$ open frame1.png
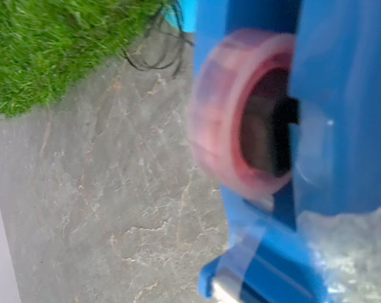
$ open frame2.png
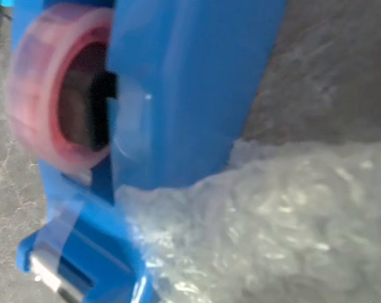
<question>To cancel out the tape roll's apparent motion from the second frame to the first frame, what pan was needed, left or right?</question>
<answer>Right.</answer>
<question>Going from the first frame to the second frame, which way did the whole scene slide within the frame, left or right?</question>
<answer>Left.</answer>
